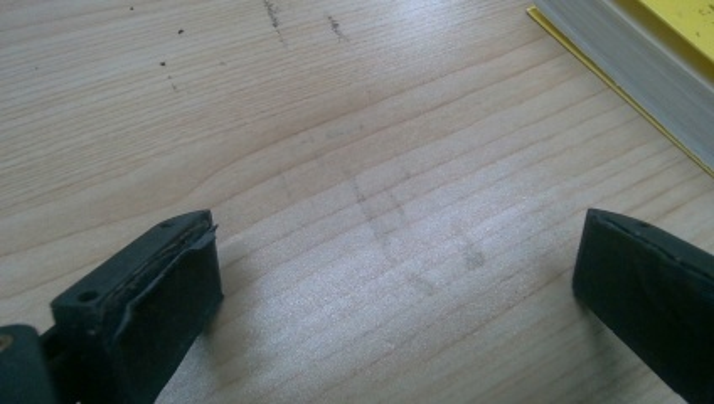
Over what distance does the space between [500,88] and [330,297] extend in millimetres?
91

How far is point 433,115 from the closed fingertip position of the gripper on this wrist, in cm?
3.9

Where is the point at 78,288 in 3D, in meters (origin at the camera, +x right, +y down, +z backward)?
(-0.043, 0.014, -0.056)

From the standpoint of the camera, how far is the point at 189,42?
0.137 meters

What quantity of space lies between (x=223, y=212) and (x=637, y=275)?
3.89 inches

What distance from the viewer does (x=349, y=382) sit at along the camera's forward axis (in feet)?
0.284

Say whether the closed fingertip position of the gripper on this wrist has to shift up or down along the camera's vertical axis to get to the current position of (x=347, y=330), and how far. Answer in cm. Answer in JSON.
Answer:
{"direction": "down", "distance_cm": 2.6}

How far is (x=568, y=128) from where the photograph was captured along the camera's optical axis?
0.119 metres

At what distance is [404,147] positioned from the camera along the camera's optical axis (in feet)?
0.379

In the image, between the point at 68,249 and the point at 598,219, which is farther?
the point at 68,249

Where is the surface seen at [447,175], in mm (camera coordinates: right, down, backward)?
(28, -8, -111)

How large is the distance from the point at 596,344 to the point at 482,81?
0.088 metres

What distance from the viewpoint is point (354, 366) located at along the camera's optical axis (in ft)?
0.290

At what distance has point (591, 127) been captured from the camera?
0.390 feet

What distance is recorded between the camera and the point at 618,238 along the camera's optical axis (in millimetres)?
68

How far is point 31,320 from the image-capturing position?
0.093 meters

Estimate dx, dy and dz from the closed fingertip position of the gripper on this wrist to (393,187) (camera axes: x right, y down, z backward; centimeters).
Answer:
(0.0, -1.1, 0.3)

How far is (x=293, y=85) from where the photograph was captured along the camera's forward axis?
12.7cm

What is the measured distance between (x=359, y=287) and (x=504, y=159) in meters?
0.060

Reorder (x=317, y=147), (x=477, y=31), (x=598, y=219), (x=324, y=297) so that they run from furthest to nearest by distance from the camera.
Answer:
(x=477, y=31), (x=317, y=147), (x=324, y=297), (x=598, y=219)

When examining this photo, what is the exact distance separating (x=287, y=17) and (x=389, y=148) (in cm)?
7.3

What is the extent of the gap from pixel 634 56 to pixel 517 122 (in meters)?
0.041

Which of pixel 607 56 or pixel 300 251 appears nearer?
pixel 300 251

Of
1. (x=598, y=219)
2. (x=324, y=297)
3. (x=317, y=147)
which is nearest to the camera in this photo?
(x=598, y=219)

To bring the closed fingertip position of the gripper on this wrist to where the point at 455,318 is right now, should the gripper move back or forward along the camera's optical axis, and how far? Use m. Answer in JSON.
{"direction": "back", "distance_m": 0.020}

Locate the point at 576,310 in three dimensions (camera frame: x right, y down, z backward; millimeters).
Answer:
(57, 28, -94)
